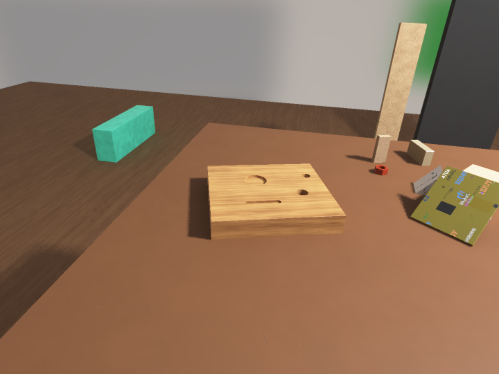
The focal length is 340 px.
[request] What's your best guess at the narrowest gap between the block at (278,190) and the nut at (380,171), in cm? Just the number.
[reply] 16.2
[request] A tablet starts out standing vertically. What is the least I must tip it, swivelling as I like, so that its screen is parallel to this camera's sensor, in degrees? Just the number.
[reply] 28
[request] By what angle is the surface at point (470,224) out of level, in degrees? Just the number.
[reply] 35
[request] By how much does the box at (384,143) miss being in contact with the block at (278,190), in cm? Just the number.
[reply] 19.9
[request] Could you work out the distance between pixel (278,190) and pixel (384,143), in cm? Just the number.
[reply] 34.4
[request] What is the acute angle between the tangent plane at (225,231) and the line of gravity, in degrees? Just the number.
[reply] 0
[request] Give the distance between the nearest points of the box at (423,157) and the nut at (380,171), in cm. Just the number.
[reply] 11.0
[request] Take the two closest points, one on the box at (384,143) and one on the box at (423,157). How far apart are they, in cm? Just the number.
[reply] 8.4
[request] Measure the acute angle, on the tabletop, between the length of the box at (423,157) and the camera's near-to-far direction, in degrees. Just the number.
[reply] 6
